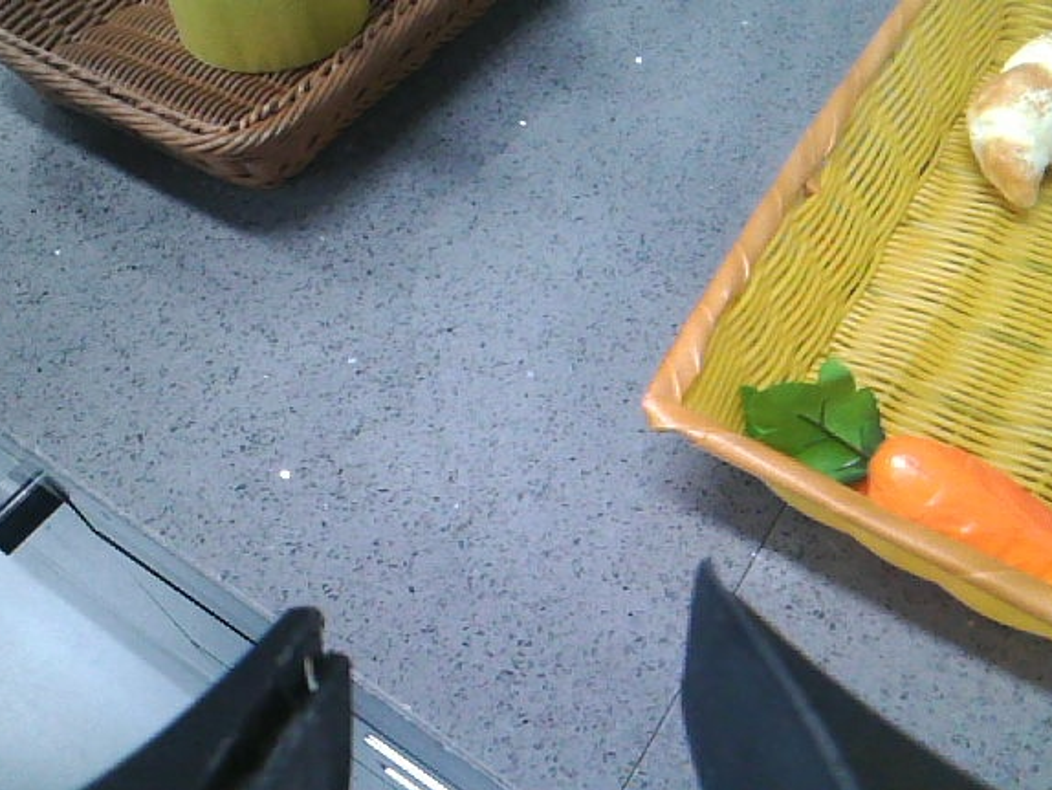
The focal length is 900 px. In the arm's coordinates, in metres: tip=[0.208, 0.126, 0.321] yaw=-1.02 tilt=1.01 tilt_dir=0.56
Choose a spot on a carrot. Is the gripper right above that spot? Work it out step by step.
Carrot: pixel (964, 497)
Going straight down, the gripper lands: below the picture
Gap right in the picture ≈ 0.151 m
Gap up in the picture ≈ 0.118 m
Picture right, in the arm's axes = (cos(yaw), sin(yaw)) = (cos(-1.02), sin(-1.02)) = (0.523, -0.852)
Picture up, in the arm's axes = (-sin(yaw), cos(yaw)) = (0.852, 0.523)
Move = gap right × picture right + gap up × picture up = 0.151 × (0.523, -0.852) + 0.118 × (0.852, 0.523) = (0.180, -0.067) m
New position = tip + move = (0.208, 0.126) + (0.180, -0.067) = (0.388, 0.059) m
Distance to move = √(0.180² + (-0.067)²) = 0.192 m
Lined up (within 0.02 m)? 0.192 ≥ 0.02, so no
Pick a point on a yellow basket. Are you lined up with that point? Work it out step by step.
Yellow basket: pixel (865, 314)
Going straight down, the gripper lands: below the picture
Gap right in the picture ≈ 0.157 m
Gap up in the picture ≈ 0.232 m
Picture right, in the arm's axes = (cos(yaw), sin(yaw)) = (cos(-1.02), sin(-1.02)) = (0.523, -0.852)
Picture up, in the arm's axes = (-sin(yaw), cos(yaw)) = (0.852, 0.523)
Move = gap right × picture right + gap up × picture up = 0.157 × (0.523, -0.852) + 0.232 × (0.852, 0.523) = (0.280, -0.012) m
New position = tip + move = (0.208, 0.126) + (0.280, -0.012) = (0.488, 0.114) m
Distance to move = √(0.280² + (-0.012)²) = 0.280 m
Lined up (within 0.02 m)? 0.280 ≥ 0.02, so no
